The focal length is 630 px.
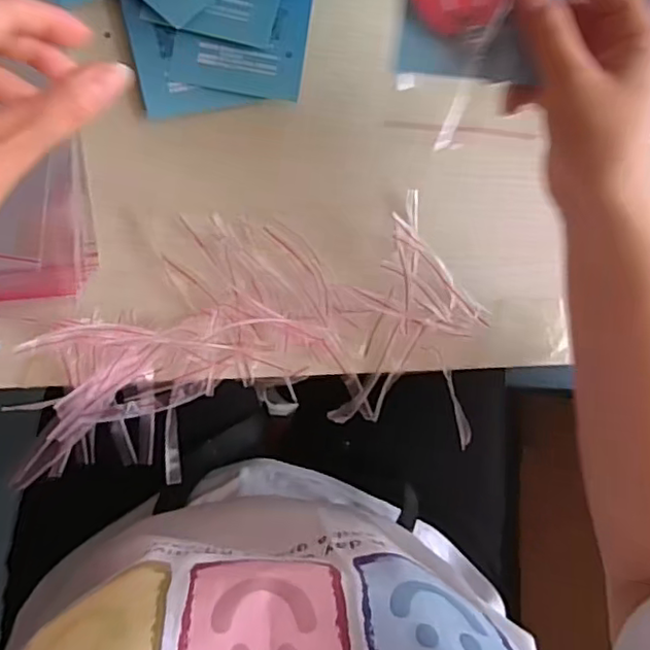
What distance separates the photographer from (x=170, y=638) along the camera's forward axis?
0.811 ft

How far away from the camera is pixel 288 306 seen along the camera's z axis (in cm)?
37.9

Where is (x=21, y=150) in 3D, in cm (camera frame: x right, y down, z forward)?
(-12.1, -7.0, 24.7)

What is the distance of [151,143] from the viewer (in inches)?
14.57

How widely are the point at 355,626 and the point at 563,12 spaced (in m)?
0.28

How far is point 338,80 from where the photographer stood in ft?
1.25

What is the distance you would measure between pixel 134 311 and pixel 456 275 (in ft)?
0.65

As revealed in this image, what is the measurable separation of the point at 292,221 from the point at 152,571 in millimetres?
202

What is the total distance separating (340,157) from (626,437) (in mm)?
227

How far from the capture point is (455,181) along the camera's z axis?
39.3 centimetres

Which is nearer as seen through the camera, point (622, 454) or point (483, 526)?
point (622, 454)

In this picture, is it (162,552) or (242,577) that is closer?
(242,577)

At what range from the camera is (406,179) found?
38.6cm

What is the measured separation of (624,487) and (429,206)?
7.66 inches

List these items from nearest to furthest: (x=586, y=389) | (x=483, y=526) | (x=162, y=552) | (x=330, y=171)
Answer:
(x=162, y=552) → (x=586, y=389) → (x=330, y=171) → (x=483, y=526)

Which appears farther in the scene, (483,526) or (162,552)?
(483,526)

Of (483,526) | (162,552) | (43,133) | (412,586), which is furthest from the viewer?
(483,526)

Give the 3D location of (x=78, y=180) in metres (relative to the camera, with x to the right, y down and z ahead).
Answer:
(-0.146, -0.086, 0.367)

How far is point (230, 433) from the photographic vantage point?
21.56 inches

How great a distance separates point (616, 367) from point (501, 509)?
0.34 metres

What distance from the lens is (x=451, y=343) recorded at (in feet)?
1.27

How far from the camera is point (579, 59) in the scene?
26.8 centimetres

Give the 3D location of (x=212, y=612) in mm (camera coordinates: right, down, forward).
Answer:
(-43, 111, 260)
